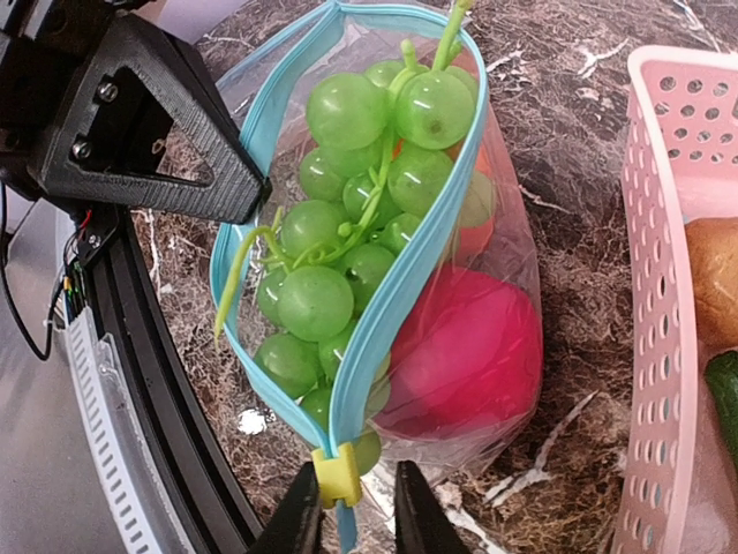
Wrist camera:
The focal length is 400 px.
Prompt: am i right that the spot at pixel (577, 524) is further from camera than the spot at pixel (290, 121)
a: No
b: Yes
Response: a

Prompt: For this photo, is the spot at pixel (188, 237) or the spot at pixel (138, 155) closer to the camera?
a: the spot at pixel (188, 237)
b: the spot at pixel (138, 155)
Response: b

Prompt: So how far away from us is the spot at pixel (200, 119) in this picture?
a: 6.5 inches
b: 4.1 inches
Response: b

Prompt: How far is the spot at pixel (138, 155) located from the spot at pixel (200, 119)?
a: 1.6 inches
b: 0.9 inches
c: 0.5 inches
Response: a

